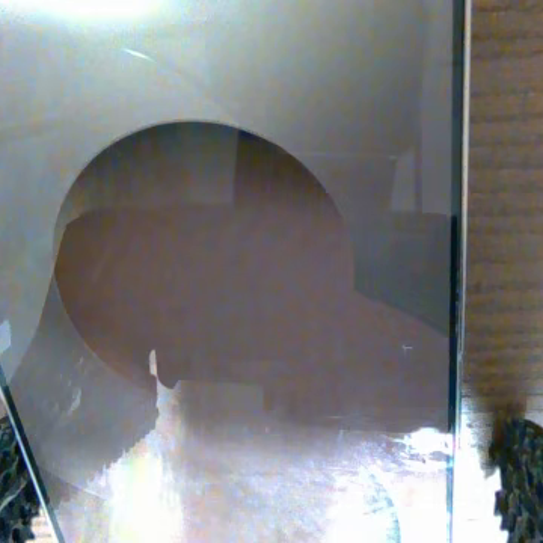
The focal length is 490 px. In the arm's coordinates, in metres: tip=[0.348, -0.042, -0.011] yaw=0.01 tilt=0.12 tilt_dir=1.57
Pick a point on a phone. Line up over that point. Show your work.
Phone: at (189, 156)
Where the gripper would land: (276, 444)
Gap right in the image ~ -0.014 m
Gap up in the image ~ 0.055 m
Image right, in the arm's axes = (cos(yaw), sin(yaw)) = (cos(0.01), sin(0.01)) = (1.000, 0.010)
Image up, in the arm's axes = (-sin(yaw), cos(yaw)) = (-0.010, 1.000)
Move = gap right * image right + gap up * image up = -0.014 * (1.000, 0.010) + 0.055 * (-0.010, 1.000) = (-0.015, 0.055) m
Target = tip + move = (0.348, -0.042) + (-0.015, 0.055) = (0.333, 0.013) m
Length of the move = sqrt((-0.015)**2 + 0.055**2) = 0.057 m
Lined up to begin with (within 0.02 m)? 0.057 >= 0.02, so no
